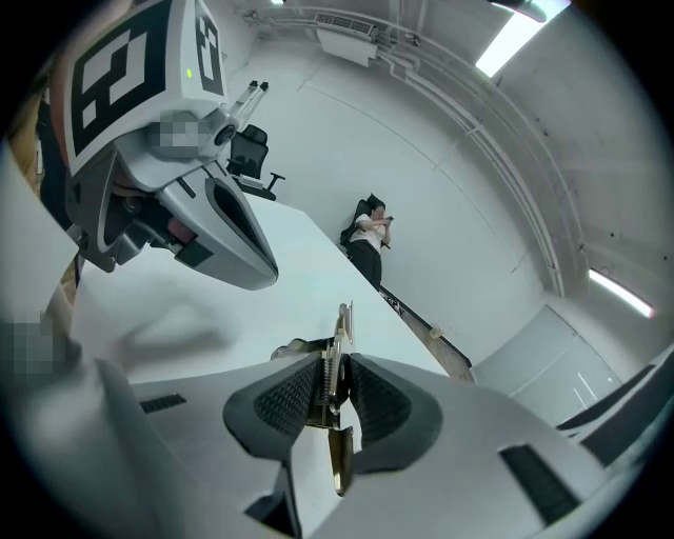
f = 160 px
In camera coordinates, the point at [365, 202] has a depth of 7.1 ft.
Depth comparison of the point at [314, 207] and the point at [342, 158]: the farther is the point at [314, 207].
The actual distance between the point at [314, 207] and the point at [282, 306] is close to 8.2 ft.
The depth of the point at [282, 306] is 0.8 ft.
